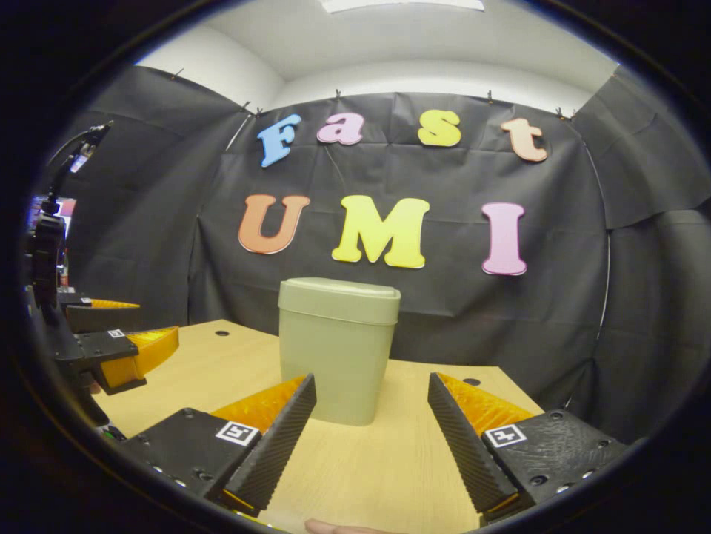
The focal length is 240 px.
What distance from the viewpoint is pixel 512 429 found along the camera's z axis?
55 millimetres

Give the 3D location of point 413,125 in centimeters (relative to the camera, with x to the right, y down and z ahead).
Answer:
(24.9, -74.7, 88.2)

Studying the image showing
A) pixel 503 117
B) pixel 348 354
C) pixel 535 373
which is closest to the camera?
pixel 348 354

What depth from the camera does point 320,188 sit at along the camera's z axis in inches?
37.57

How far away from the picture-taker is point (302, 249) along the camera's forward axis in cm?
92.2

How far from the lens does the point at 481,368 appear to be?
25.56 inches

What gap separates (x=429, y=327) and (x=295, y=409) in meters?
0.744

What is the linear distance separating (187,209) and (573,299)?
1706mm

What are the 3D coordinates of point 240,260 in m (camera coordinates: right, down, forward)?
(-0.503, -0.034, 0.939)

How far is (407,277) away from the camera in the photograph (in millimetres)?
831

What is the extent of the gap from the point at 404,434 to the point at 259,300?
0.780 m

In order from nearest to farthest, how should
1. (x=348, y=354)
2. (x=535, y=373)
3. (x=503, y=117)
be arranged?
(x=348, y=354) → (x=535, y=373) → (x=503, y=117)

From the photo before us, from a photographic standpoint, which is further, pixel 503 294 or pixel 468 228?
pixel 468 228

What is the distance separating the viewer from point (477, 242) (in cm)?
75.1

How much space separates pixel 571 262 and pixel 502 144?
24.96 inches

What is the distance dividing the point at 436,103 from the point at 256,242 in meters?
1.154

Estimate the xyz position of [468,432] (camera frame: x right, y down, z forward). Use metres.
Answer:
(0.047, 0.081, 0.068)

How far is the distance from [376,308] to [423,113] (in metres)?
1.096

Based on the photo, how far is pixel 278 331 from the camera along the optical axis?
88.1 cm

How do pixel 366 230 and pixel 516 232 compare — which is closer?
pixel 516 232

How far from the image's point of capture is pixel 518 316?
0.670m

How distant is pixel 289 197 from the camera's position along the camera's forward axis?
97.2 centimetres
